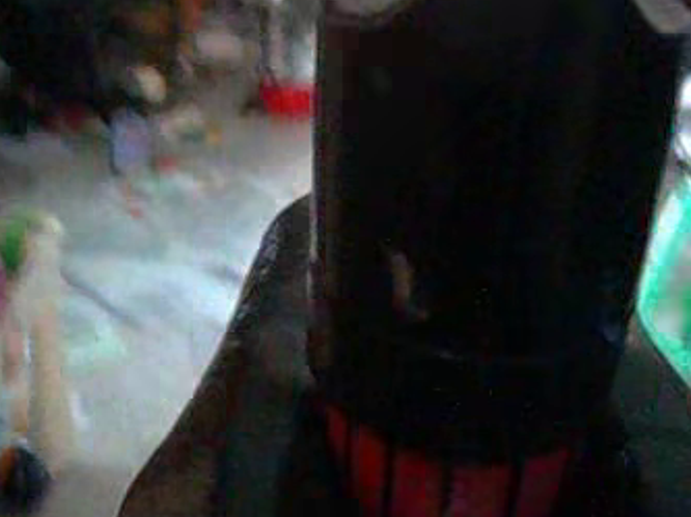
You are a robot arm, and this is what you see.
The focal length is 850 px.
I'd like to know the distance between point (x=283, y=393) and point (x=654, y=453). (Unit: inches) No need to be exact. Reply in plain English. Point (x=283, y=393) and point (x=654, y=453) sit about 1in from each other.
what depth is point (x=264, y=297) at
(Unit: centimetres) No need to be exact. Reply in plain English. The depth of point (x=264, y=297) is 7cm.
